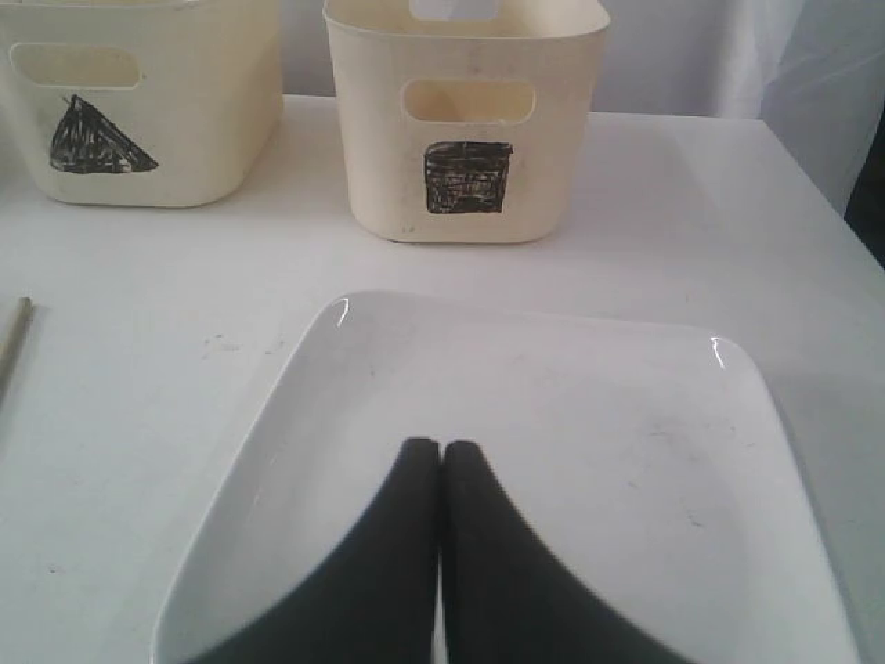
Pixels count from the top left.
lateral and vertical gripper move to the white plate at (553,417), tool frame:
Right by 6.2 centimetres, down by 10.8 centimetres
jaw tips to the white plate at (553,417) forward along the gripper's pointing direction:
20.8 centimetres
